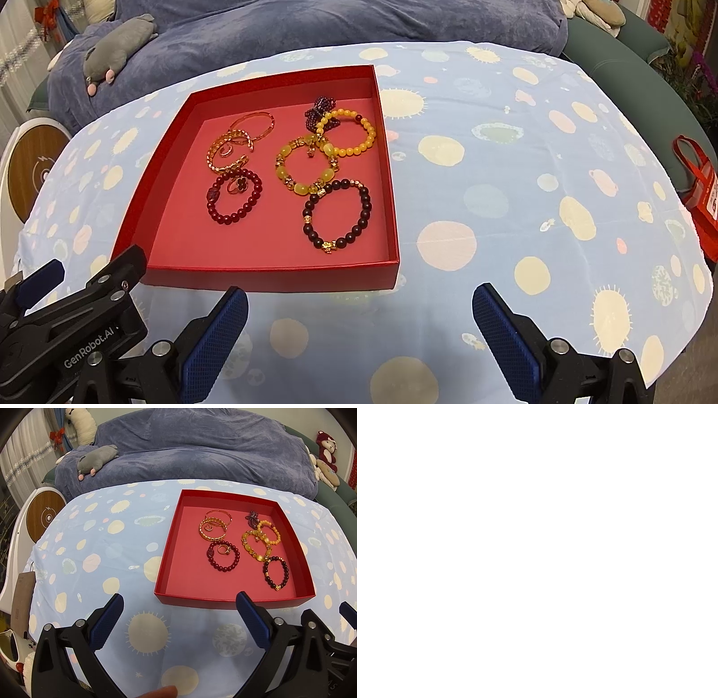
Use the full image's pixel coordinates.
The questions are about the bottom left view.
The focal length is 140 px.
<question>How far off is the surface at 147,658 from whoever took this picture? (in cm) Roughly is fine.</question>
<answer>15 cm.</answer>
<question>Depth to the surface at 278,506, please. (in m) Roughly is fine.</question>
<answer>0.25 m.</answer>
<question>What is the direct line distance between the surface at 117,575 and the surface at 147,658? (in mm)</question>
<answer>151 mm.</answer>
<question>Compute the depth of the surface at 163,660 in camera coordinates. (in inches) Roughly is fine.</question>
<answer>6 in.</answer>
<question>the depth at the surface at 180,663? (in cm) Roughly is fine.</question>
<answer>14 cm.</answer>
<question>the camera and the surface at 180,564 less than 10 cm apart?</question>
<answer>No.</answer>
